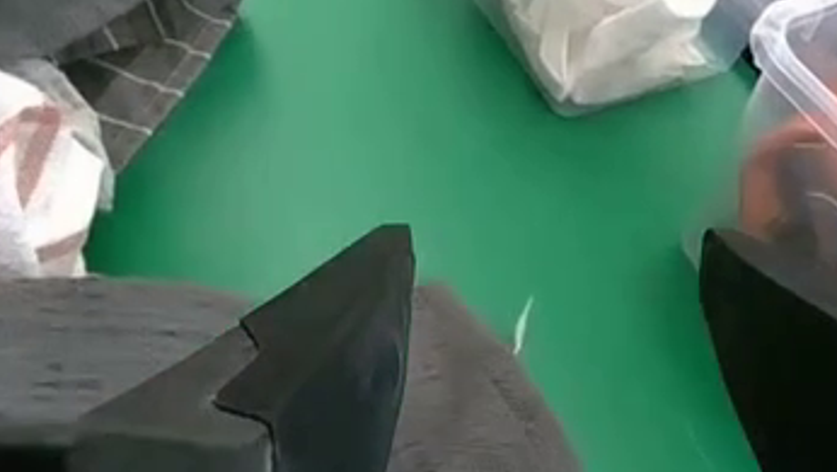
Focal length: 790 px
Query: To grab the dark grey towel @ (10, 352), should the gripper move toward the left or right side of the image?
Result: left
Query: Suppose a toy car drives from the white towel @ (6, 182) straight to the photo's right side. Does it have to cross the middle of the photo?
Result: yes
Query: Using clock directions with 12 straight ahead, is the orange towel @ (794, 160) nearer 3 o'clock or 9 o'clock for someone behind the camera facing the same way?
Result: 3 o'clock
